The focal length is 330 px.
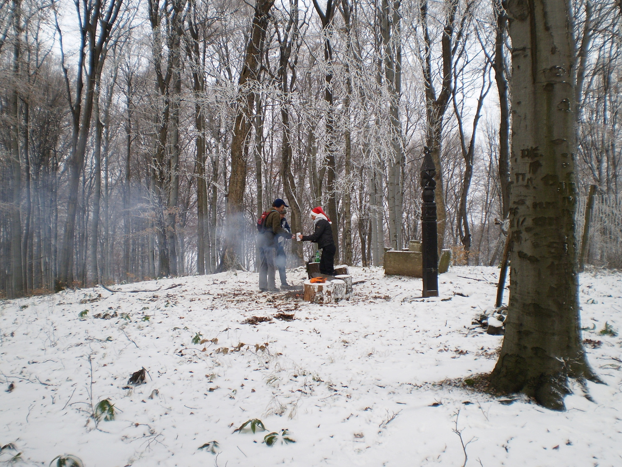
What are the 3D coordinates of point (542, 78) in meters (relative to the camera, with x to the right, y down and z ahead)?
(1.62, -1.09, 2.29)

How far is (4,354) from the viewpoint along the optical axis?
11.8ft

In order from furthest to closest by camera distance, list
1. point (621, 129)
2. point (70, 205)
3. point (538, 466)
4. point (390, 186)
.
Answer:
point (621, 129), point (390, 186), point (70, 205), point (538, 466)

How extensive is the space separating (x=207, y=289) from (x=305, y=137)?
36.4 feet

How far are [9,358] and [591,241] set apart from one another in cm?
1172

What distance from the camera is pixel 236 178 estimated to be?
32.1ft

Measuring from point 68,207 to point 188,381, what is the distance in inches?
291

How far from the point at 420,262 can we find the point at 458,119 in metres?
8.05

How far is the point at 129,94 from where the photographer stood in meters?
15.1

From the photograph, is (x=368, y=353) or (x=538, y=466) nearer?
(x=538, y=466)

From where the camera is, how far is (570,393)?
2.18 m

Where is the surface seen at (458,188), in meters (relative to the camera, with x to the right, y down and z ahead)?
(10.52, -3.22, 23.23)

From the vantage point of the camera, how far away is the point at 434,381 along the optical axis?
2.76 metres

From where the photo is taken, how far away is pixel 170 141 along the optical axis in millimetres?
12782

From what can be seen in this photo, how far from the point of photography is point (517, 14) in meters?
2.41

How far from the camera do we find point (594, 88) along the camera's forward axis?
42.9 ft

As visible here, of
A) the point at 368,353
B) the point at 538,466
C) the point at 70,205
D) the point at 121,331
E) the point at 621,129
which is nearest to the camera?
the point at 538,466

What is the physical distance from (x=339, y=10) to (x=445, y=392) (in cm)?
1124

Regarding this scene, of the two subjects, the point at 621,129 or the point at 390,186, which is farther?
the point at 621,129

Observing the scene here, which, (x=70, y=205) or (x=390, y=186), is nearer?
(x=70, y=205)

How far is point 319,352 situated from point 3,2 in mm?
13697

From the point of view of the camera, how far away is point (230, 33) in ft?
41.4

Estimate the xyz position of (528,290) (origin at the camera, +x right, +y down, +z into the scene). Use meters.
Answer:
(1.53, 0.40, 2.31)
